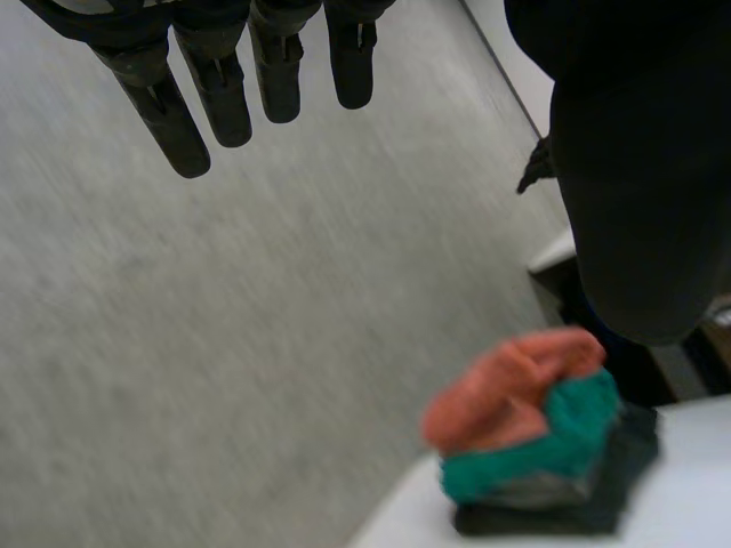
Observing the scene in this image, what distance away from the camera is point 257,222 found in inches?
34.65

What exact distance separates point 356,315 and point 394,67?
105.2 cm

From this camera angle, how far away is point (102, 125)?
2.402 feet

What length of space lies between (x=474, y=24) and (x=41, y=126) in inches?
91.84

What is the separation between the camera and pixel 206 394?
676 millimetres

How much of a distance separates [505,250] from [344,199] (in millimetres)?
774

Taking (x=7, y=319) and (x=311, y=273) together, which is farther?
(x=311, y=273)

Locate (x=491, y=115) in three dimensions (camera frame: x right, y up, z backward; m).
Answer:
(0.596, 0.774, -2.131)

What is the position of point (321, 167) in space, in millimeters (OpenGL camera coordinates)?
(-109, 267, -1083)

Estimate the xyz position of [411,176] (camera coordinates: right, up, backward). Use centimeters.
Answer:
(13.8, 31.0, -136.9)

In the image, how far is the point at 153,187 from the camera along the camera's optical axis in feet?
2.466

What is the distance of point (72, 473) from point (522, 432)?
52.6 cm

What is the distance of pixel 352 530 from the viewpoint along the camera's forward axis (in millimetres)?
757

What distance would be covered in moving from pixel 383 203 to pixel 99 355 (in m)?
0.790

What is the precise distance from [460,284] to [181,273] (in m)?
0.827

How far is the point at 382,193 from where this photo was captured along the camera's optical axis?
1.219 m

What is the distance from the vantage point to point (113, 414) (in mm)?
582

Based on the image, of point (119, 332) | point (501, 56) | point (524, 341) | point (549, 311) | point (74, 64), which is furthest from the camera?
point (501, 56)

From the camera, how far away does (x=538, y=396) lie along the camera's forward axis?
495 mm

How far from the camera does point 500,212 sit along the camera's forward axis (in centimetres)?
173.0

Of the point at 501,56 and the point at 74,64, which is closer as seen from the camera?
the point at 74,64

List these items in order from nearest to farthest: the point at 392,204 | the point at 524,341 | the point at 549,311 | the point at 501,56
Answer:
the point at 524,341
the point at 392,204
the point at 549,311
the point at 501,56

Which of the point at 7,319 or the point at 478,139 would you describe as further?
the point at 478,139
